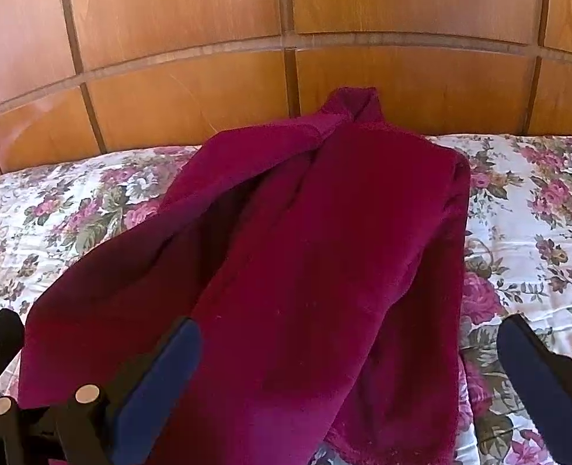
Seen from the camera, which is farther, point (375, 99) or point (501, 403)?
point (375, 99)

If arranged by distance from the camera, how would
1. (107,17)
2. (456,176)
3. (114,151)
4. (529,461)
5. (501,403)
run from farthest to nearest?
(114,151) → (107,17) → (456,176) → (501,403) → (529,461)

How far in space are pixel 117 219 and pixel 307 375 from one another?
33.5 centimetres

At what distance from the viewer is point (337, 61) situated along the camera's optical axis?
486 millimetres

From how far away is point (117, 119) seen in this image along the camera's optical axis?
590mm

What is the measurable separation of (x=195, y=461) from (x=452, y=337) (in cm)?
17.3

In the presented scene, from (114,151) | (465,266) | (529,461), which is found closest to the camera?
(529,461)

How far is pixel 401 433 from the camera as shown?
167 millimetres

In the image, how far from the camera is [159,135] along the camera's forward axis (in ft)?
1.977

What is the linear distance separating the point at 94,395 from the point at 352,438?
0.146 metres

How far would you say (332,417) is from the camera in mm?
157

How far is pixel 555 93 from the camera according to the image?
0.446 meters

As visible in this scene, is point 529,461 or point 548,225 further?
point 548,225

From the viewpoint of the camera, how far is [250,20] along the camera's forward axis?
18.16 inches

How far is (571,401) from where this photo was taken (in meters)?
0.055

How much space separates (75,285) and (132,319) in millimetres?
49

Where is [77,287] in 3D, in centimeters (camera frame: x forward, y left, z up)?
(21.8, 14.5, -3.8)

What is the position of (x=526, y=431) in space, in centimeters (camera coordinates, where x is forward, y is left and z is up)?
(16.3, -14.3, -12.9)

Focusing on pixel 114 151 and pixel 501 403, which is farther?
pixel 114 151

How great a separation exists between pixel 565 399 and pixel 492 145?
0.455 metres

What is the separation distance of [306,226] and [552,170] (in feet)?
1.190

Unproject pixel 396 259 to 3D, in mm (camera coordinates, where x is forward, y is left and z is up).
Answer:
(233, -73, -18)

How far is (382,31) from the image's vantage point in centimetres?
44.8
